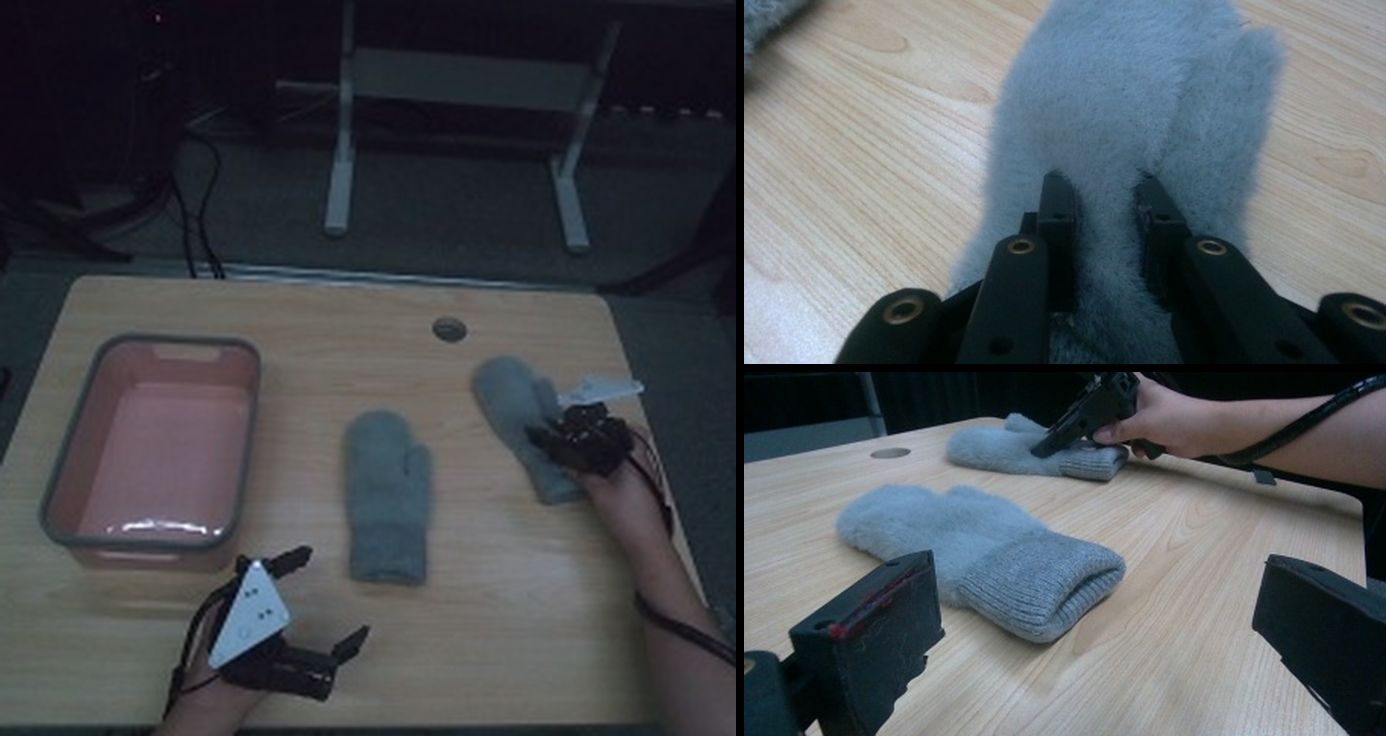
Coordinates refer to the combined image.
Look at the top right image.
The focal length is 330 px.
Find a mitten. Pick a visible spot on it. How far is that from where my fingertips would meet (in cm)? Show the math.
Where the fingertips would meet: pixel (1089, 207), depth ≈ 11.2 cm
Mitten: pixel (1138, 92), depth ≈ 13.3 cm
Forward = object depth − fingertip depth = 13.3 − 11.2 = 2.1 cm
Right of the fingertips ≈ 2.1 cm
Down from the fingertips ≈ -4.5 cm
Distance = √(forward² + right² + down²) = √(2.1² + 2.1² + (-4.5)²) = 5.4 cm
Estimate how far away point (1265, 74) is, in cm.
15.1
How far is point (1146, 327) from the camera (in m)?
0.083
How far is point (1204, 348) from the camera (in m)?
0.061
